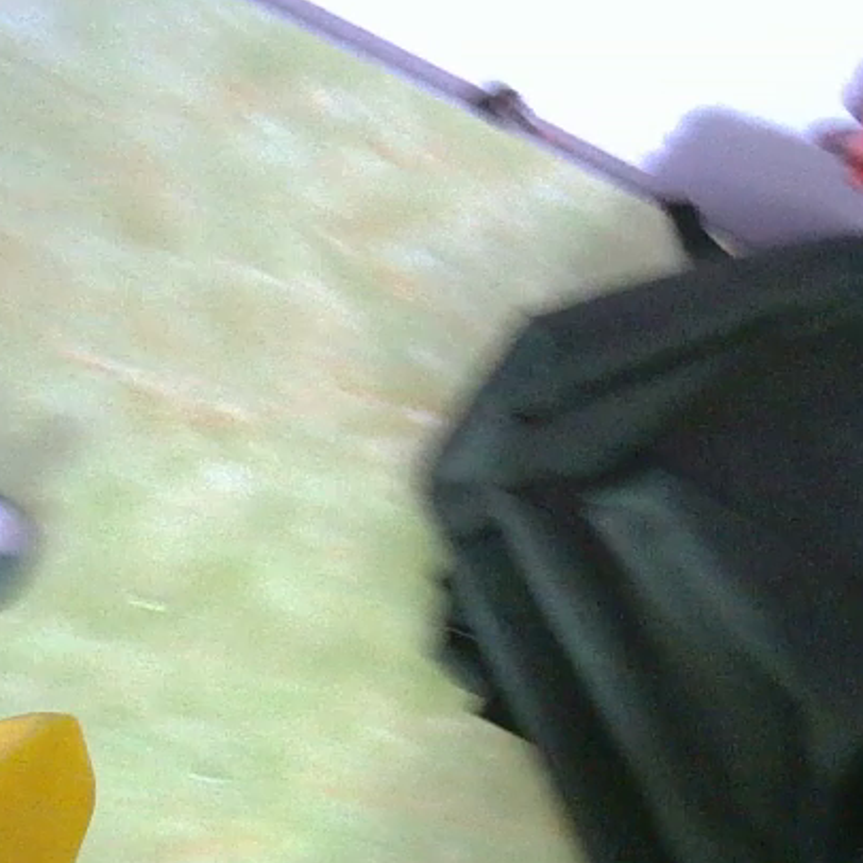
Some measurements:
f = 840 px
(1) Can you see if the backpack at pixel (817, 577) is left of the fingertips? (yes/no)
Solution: no
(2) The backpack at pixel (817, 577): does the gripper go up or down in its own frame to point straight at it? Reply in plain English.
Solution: In the gripper frame, pointing straight at the backpack at pixel (817, 577) requires the gripper to move down.
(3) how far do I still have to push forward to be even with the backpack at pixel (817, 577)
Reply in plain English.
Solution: Projected onto the approach axis, the distance from the fingertips to the backpack at pixel (817, 577) comes to 6.5 in.
